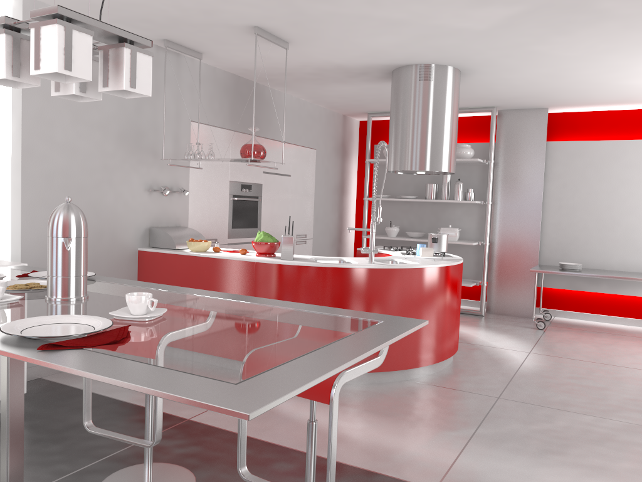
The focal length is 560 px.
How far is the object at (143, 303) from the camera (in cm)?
135.3
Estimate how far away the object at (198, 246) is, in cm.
457.8
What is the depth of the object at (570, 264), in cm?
636.2
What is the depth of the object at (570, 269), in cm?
636.5
